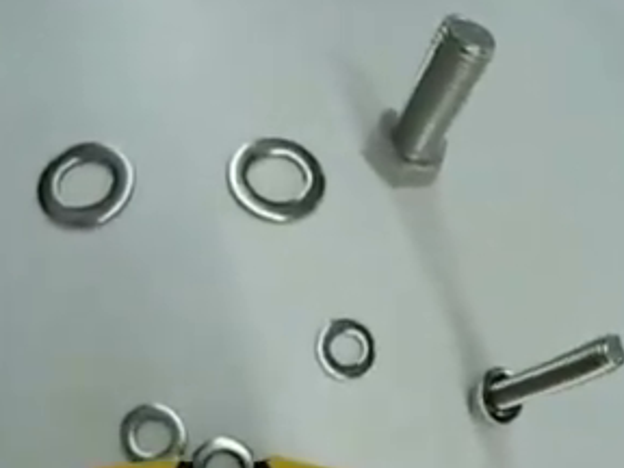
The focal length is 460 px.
camera-to-point 362,319 distance	14.9 centimetres
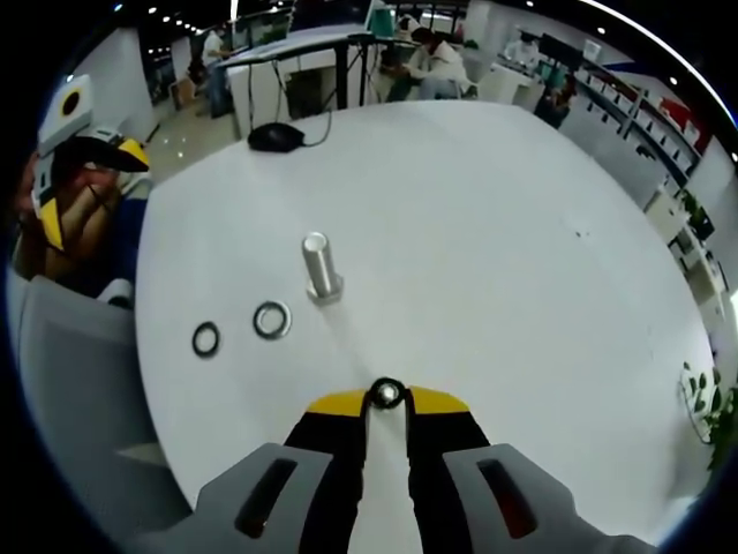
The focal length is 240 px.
camera-to-point 577,283 distance	23.7 centimetres
